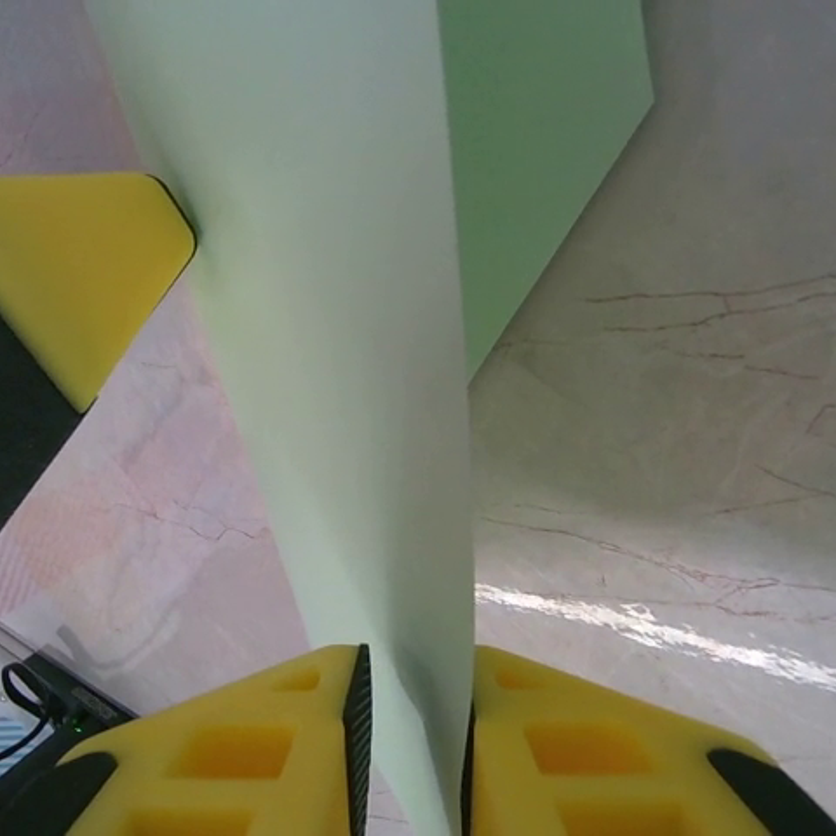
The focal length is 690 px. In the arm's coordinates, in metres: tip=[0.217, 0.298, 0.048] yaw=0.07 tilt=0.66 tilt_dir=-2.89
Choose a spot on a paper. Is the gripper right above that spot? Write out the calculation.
Paper: at (289, 121)
Going straight down, the gripper lands at: (540, 525)
Gap right in the image ~ -0.043 m
Gap up in the image ~ 0.063 m
Image right, in the arm's axes = (cos(yaw), sin(yaw)) = (cos(0.07), sin(0.07)) = (0.998, 0.070)
Image up, in the arm's axes = (-sin(yaw), cos(yaw)) = (-0.070, 0.998)
Move = gap right * image right + gap up * image up = -0.043 * (0.998, 0.070) + 0.063 * (-0.070, 0.998) = (-0.047, 0.060) m
New position = tip + move = (0.217, 0.298) + (-0.047, 0.060) = (0.170, 0.358) m
Distance to move = sqrt((-0.047)**2 + 0.060**2) = 0.076 m
Lined up (within 0.02 m)? 0.076 >= 0.02, so no
